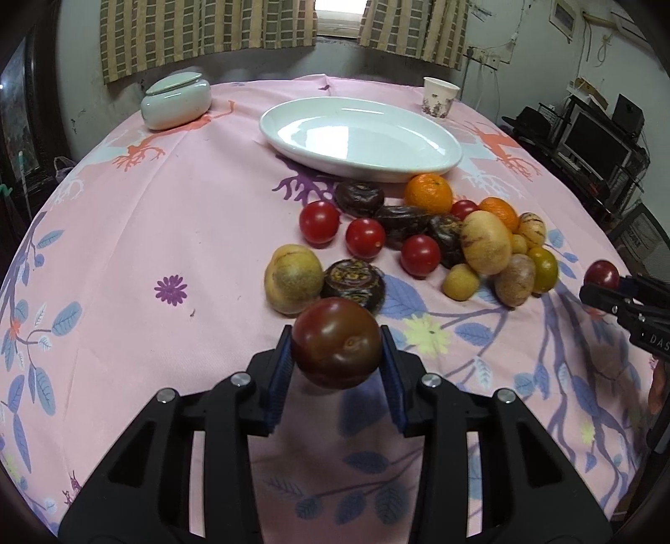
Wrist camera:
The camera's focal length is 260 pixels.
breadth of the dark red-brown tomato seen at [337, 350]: 35 millimetres.
